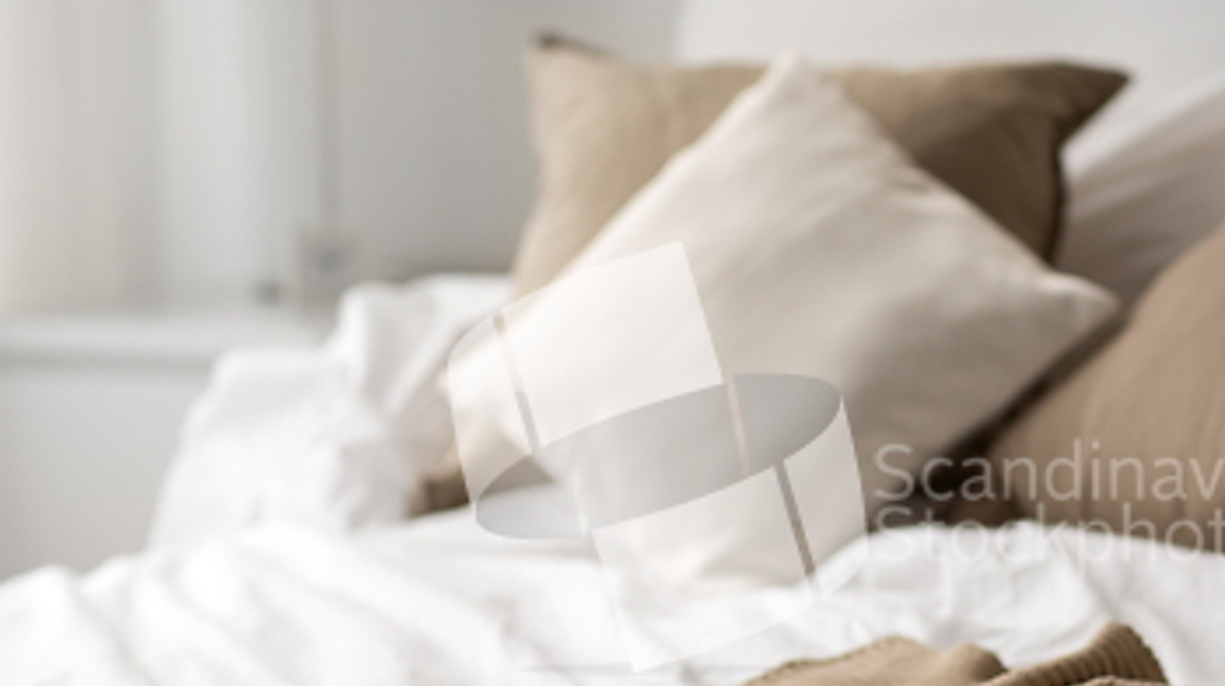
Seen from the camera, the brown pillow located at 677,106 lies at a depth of 6.1 ft.
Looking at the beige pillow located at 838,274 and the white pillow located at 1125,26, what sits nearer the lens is the beige pillow.
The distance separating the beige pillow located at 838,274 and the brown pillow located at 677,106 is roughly 1.0 ft.
